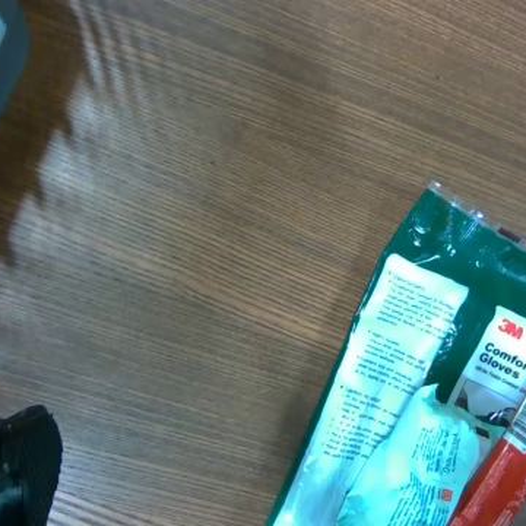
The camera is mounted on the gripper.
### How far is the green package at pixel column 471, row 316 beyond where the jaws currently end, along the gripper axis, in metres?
about 0.160 metres

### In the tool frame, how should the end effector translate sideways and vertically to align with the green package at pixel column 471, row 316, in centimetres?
8.2 centimetres to the right and 7.4 centimetres down

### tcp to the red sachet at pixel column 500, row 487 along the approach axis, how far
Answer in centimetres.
about 9.3 centimetres

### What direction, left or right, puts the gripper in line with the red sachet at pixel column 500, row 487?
right

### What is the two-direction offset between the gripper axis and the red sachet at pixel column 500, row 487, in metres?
0.087 metres to the right and 0.132 metres down

